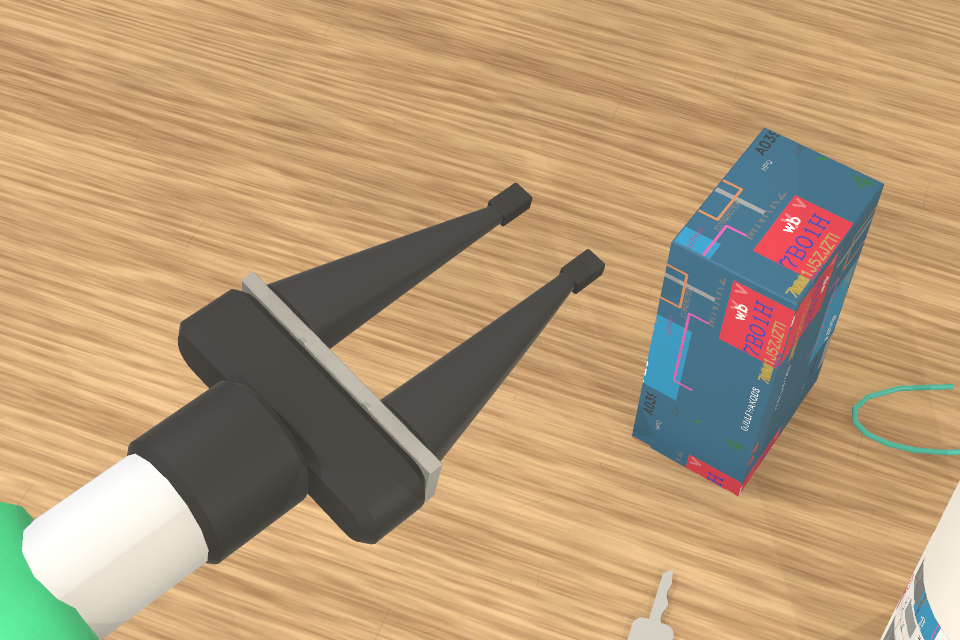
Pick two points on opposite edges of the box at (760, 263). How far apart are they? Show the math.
Actual size ≈ 17.8 cm
Endpoints: (689, 469), (801, 145)
Size in pixels = √((801 - 689)² + (469 - 145)²) = 343 px
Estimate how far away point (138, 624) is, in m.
0.765
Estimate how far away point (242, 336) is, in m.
0.570
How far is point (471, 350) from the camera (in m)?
0.586
